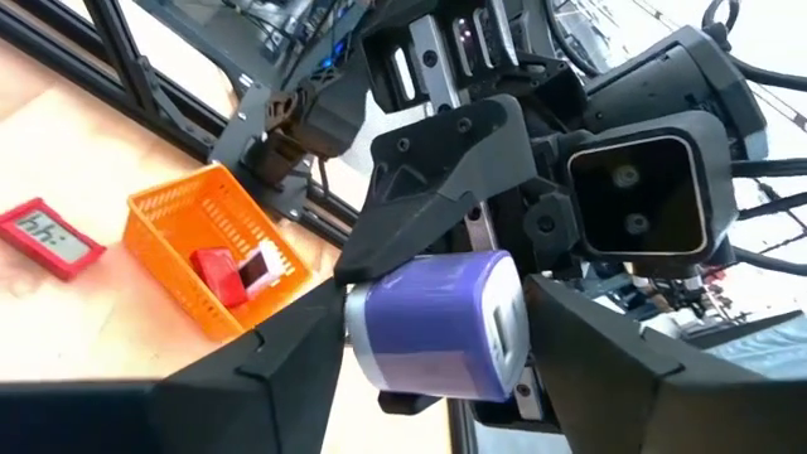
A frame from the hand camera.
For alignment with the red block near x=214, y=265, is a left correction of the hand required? Yep.
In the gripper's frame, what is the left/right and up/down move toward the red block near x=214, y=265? Left 189 millimetres; down 119 millimetres.
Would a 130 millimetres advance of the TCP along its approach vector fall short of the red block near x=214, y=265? Yep.
